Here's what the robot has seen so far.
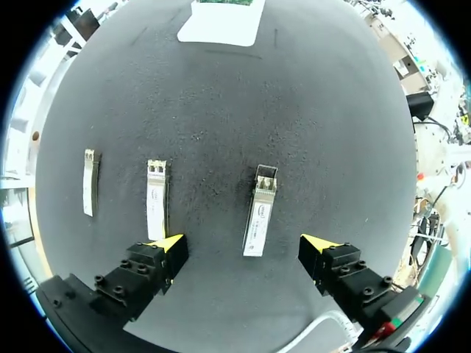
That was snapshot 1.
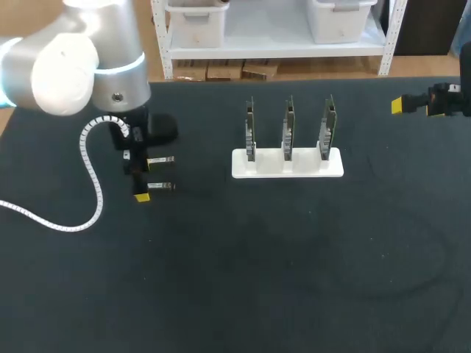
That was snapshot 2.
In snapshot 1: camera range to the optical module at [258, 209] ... 99 mm
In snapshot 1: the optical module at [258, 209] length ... 65 mm
